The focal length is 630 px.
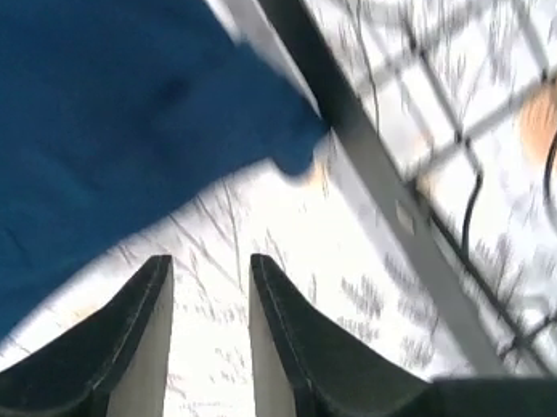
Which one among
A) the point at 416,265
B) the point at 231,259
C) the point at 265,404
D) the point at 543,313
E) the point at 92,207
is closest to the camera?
the point at 265,404

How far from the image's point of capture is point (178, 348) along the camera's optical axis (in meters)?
0.24

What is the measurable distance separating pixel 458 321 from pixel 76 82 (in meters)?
0.18

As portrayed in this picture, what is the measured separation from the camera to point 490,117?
24.4 cm

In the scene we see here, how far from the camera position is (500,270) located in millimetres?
271

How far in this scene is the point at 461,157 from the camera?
24.7cm

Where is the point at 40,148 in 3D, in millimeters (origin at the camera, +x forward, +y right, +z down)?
(195, -76, -19)

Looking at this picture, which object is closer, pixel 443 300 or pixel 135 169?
pixel 135 169

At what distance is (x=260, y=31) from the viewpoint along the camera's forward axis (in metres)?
0.21

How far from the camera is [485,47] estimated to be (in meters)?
0.23

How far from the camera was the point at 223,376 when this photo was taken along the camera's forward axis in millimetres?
251

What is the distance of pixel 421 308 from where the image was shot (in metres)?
0.27

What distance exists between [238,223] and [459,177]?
88 mm

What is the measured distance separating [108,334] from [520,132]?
0.20m

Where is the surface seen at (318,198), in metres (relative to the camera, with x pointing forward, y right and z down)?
(0.235, 0.014, -0.004)

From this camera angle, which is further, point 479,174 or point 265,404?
point 479,174

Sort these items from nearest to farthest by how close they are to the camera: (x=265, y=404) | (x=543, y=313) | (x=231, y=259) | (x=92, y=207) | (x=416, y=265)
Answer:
(x=265, y=404), (x=92, y=207), (x=231, y=259), (x=416, y=265), (x=543, y=313)

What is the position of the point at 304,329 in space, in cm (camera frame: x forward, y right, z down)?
(9.8, 0.4, 1.8)

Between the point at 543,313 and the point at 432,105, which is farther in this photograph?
the point at 543,313

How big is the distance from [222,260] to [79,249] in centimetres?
5.2

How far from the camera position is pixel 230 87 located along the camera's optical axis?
20.6 centimetres

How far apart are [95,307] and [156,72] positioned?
88 mm

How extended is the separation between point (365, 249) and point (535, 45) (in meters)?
0.10
